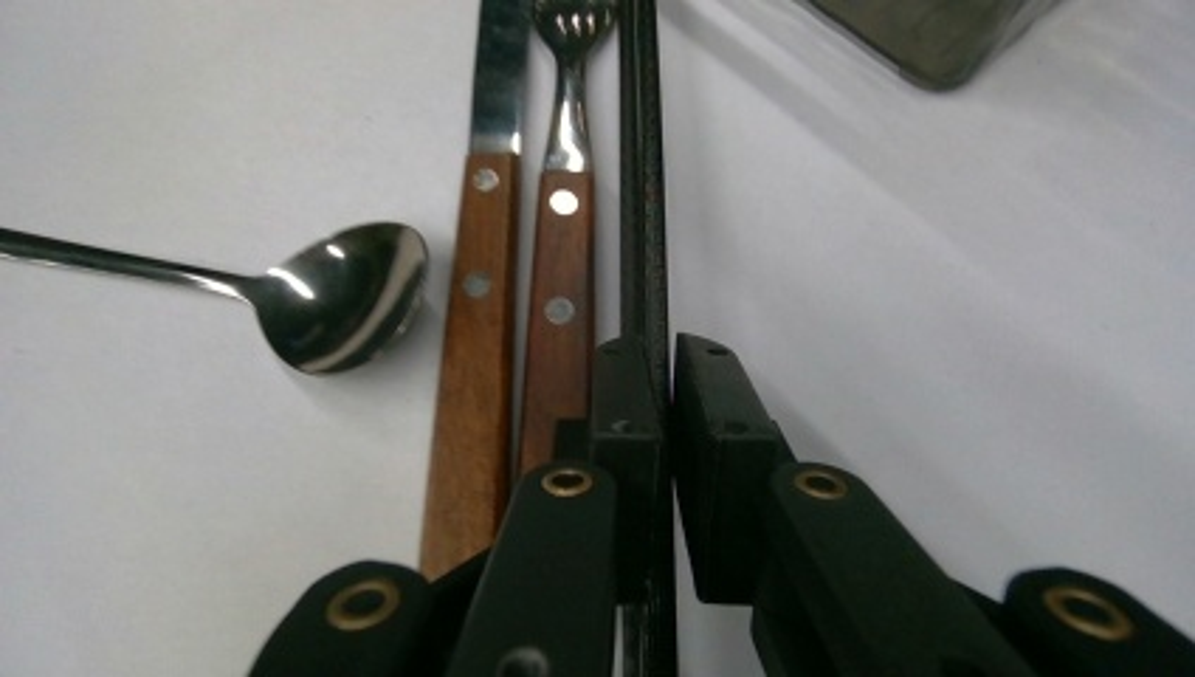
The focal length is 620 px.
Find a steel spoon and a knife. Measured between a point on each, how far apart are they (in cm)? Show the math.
Steel spoon: pixel (333, 300), depth ≈ 12.5 cm
Knife: pixel (472, 435), depth ≈ 12.0 cm
Difference across the image ≈ 4.0 cm
Depth difference = 12.5 − 12.0 = 0.5 cm
Distance = √(difference across the image² + depth difference²) = √(4.0² + 0.5²) = 4.0 cm
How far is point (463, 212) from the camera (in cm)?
14.0
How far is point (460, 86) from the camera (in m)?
0.163
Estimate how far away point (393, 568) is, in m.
0.059
